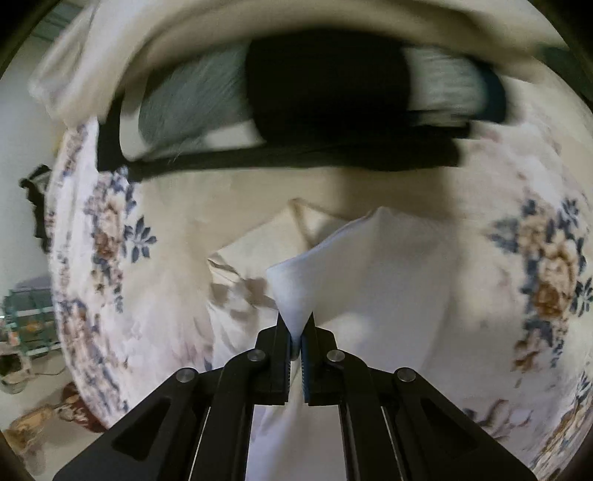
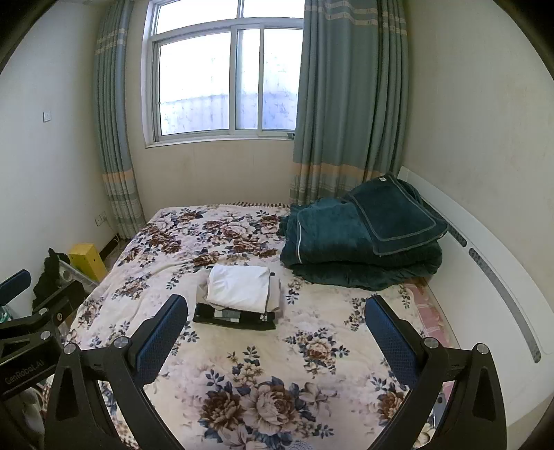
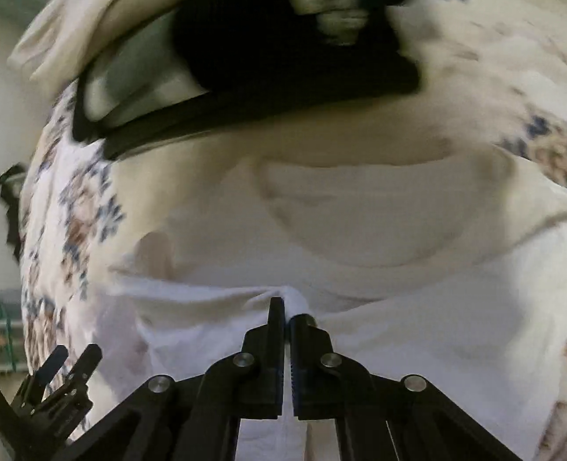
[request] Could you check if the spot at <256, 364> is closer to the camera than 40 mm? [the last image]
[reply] no
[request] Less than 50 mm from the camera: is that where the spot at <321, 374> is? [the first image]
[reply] no
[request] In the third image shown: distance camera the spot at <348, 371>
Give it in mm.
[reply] 67 mm or so.
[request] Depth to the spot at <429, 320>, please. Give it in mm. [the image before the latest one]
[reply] Maybe 781 mm.
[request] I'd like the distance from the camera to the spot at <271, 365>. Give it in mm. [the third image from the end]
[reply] Maybe 72 mm.
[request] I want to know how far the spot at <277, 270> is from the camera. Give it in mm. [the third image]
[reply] 137 mm, roughly.
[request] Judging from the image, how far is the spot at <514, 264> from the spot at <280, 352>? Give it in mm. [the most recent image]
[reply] Estimated: 116 mm.
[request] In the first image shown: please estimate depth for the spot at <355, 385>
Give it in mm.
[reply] It's about 58 mm away.
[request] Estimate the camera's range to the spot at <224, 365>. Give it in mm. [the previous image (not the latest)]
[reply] The camera is 641 mm from the spot at <224, 365>.
